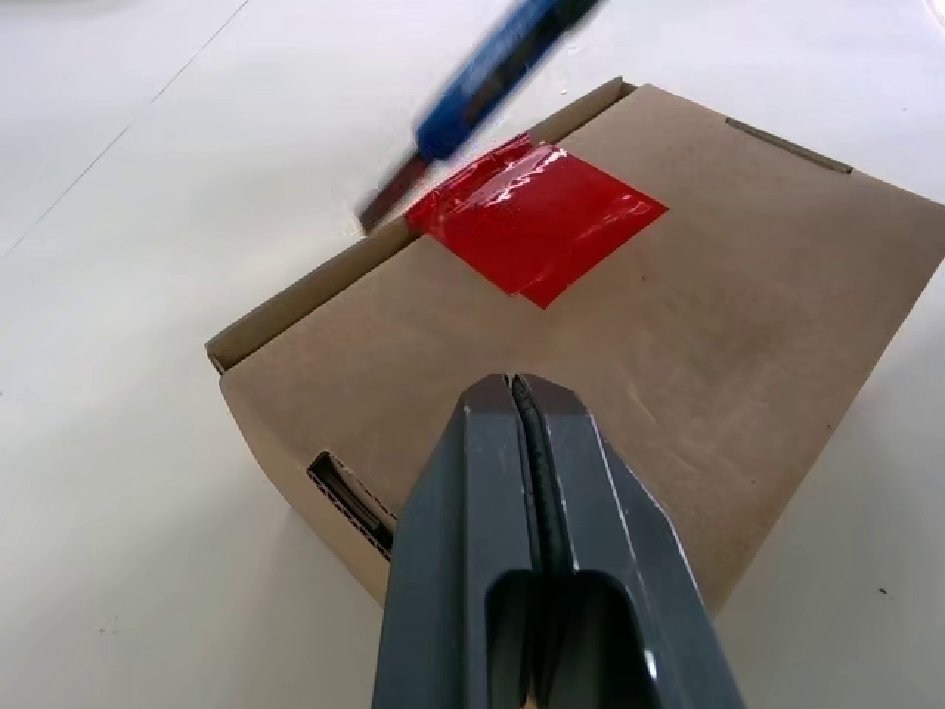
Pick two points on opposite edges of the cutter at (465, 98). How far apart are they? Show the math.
True span ≈ 1.2 cm
Edge pixels: (448, 82), (486, 119)
Apparent span = √((486 − 448)² + (119 − 82)²) = 53 px
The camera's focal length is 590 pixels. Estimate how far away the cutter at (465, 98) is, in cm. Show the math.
Distance from the camera = focal length × true span ÷ apparent span = 590 × 1.2 ÷ 53 = 13.4 cm
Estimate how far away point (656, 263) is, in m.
0.13
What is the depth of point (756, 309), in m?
0.12
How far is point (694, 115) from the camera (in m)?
0.16
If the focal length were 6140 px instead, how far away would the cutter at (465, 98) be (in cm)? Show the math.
Distance from the camera = focal length × true span ÷ apparent span = 6140 × 1.2 ÷ 53 = 139.0 cm
